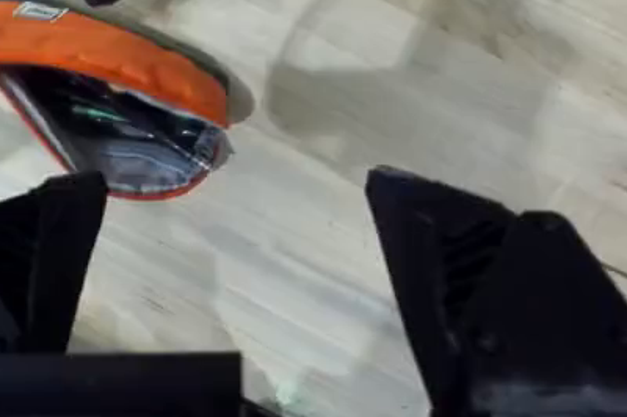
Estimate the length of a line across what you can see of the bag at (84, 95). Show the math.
Real span: about 10.8 cm
Edge pixels: (56, 158), (116, 25)
Span in pixels = sqrt((116 - 56)^2 + (158 - 25)^2) = 146 px
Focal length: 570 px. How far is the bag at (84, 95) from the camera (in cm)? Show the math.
Distance from the camera = focal length * real span / span in pixels = 570 * 10.8 / 146 = 42.2 cm
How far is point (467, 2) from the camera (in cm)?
41.7
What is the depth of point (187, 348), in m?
0.548
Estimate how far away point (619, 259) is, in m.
0.443
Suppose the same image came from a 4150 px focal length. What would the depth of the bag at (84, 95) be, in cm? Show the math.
Distance from the camera = focal length * real span / span in pixels = 4150 * 10.8 / 146 = 307.0 cm
